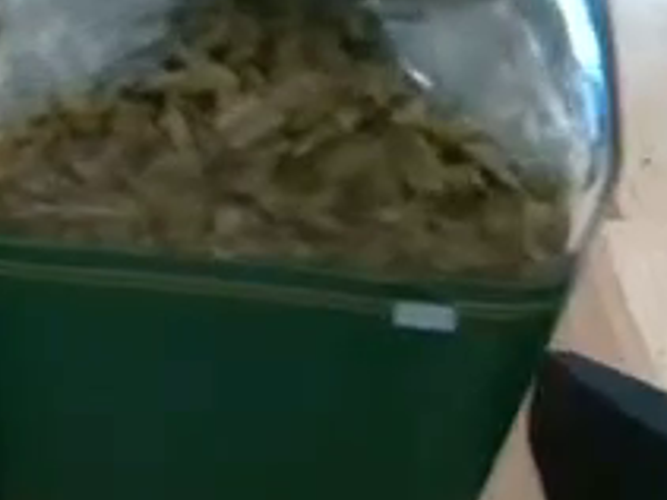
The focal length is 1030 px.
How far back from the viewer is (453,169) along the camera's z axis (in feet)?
0.200

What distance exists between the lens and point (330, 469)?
7.6 cm

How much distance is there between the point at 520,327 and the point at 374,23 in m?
0.022

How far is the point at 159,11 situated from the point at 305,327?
22mm

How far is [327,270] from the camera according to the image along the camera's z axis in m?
0.064

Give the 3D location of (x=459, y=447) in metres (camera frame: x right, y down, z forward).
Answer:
(0.009, 0.014, 0.076)

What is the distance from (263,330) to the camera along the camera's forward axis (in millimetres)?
66

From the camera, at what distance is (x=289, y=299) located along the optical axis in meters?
0.065

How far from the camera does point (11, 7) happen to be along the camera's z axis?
59mm

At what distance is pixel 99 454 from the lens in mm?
75

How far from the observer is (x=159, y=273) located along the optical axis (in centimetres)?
6.4

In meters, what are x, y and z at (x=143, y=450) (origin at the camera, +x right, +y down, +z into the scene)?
(-0.014, 0.015, 0.075)

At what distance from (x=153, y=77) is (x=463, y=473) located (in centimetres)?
3.9

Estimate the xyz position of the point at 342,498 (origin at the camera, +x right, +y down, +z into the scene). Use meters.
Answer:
(0.000, 0.019, 0.079)

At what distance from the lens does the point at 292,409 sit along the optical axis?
7.2 cm

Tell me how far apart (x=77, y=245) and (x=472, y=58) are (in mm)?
26
